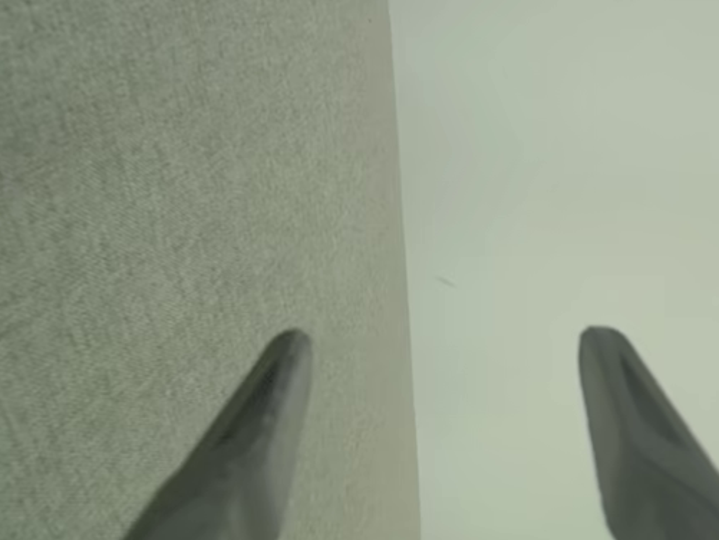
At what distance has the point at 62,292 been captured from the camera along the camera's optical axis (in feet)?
0.525

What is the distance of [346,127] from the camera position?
35.0cm

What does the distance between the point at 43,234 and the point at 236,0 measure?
0.361ft

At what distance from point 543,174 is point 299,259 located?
1.005 feet

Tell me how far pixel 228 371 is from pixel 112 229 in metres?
0.068

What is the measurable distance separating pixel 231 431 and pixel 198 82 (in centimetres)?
14.0

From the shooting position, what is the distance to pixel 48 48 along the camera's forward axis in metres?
0.155

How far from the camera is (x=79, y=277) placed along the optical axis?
0.165 m

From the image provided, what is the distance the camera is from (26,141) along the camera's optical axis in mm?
150

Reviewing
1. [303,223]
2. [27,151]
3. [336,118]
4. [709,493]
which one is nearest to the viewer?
[709,493]

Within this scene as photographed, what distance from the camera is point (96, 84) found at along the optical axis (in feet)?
0.551

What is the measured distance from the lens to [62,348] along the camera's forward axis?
6.31 inches

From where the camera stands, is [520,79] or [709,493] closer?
[709,493]

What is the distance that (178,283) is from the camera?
19.9cm

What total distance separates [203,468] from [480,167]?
1.614 feet

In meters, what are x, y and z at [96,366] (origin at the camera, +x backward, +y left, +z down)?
(-0.170, 0.061, 0.023)

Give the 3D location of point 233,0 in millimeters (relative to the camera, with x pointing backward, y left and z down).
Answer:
(-227, 38, -82)

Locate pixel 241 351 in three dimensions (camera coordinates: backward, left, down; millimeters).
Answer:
(-232, 37, 27)

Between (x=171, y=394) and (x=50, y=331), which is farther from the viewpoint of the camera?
(x=171, y=394)

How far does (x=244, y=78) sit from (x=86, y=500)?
13.7cm

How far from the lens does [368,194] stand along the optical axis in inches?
15.31

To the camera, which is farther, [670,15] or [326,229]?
[670,15]

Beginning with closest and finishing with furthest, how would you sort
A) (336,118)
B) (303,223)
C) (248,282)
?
(248,282)
(303,223)
(336,118)
